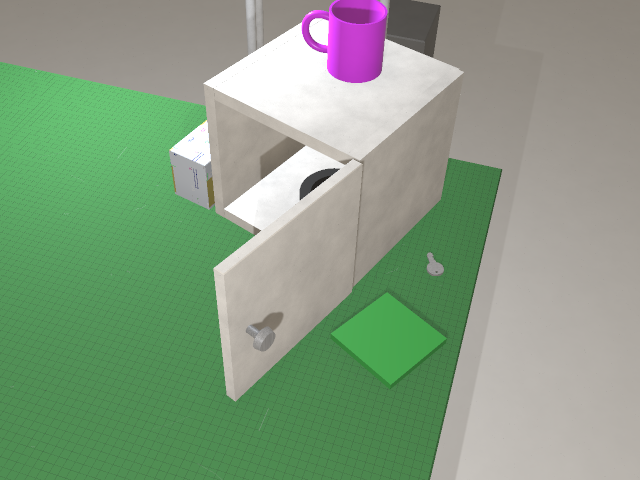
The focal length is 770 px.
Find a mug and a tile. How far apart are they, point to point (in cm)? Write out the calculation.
Mug: pixel (351, 40), depth ≈ 93.5 cm
Tile: pixel (388, 339), depth ≈ 95.4 cm
Offset across the image ≈ 37.0 cm
Depth offset = 95.4 − 93.5 = 1.9 cm
Straight-line distance = √(offset across the image² + depth offset²) = √(37.0² + 1.9²) = 37.0 cm
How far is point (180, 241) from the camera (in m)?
1.080
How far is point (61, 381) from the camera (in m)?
0.910
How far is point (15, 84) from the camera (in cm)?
134.1
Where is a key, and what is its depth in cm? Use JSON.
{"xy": [434, 266], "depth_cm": 105.3}
